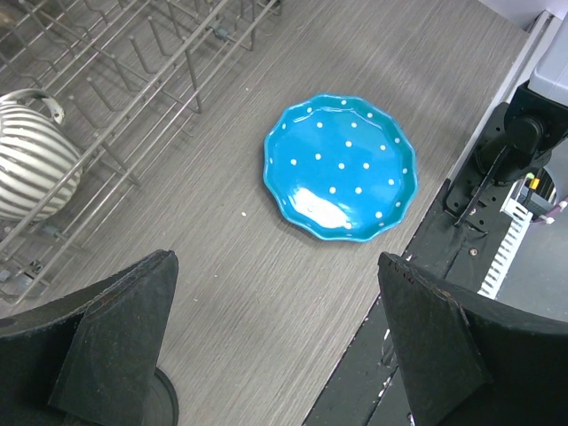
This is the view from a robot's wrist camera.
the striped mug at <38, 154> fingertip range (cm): 25.0
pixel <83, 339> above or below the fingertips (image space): below
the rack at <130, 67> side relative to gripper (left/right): left
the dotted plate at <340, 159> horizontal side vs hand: right
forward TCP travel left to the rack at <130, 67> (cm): 35.5
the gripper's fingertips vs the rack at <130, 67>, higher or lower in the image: lower
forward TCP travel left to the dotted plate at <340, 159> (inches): 10.1
